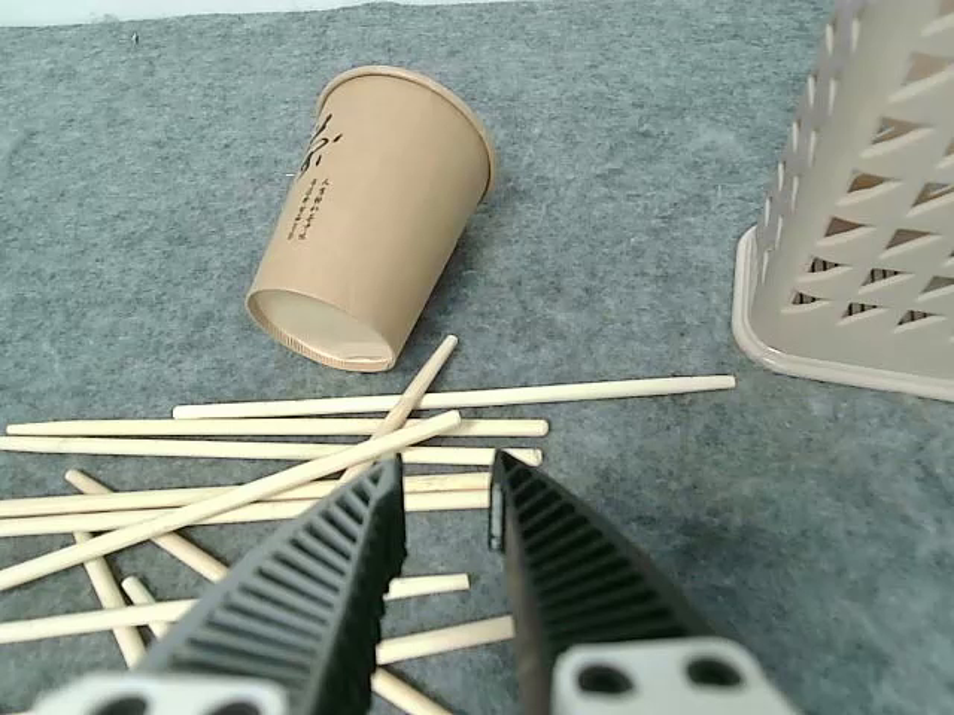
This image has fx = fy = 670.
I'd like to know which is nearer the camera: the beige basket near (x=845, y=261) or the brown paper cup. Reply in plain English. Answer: The beige basket is closer to the camera.
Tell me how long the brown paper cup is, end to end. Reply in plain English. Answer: close to 9.9 cm
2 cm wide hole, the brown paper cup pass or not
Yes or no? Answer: No
